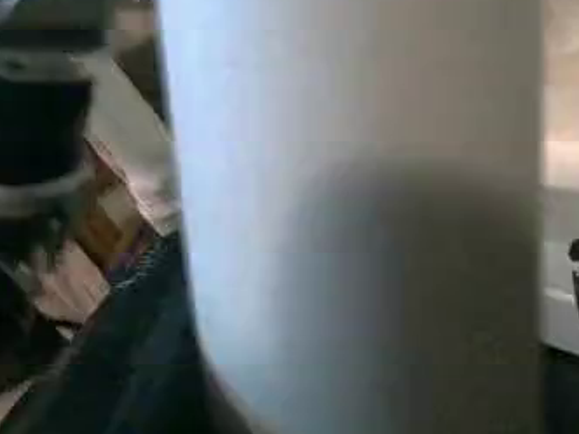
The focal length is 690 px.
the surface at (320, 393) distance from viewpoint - 6.7 cm
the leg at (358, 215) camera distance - 6.1 cm
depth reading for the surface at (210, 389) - 7.3 cm
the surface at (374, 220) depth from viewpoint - 6.1 cm
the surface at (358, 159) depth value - 6.0 cm
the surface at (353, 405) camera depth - 6.6 cm
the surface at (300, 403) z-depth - 6.8 cm
